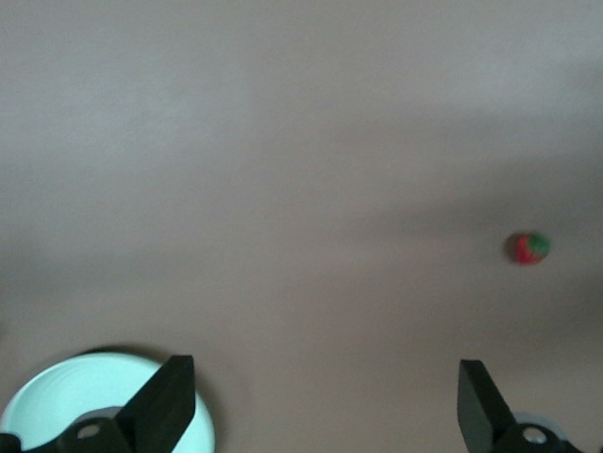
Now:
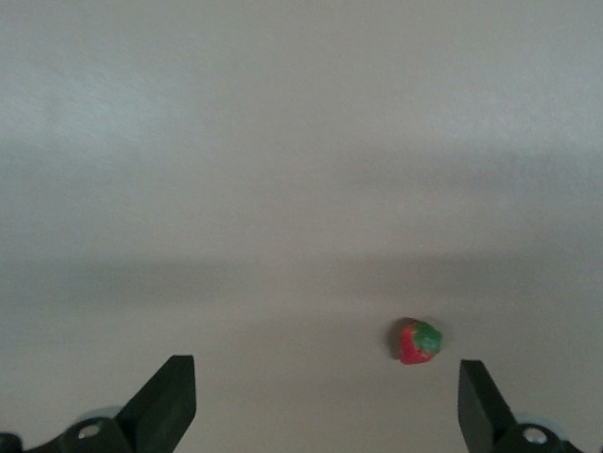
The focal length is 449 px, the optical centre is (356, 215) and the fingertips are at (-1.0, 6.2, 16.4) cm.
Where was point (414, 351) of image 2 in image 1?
[528, 255]
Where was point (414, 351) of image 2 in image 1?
[528, 255]
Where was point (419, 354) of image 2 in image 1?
[532, 256]
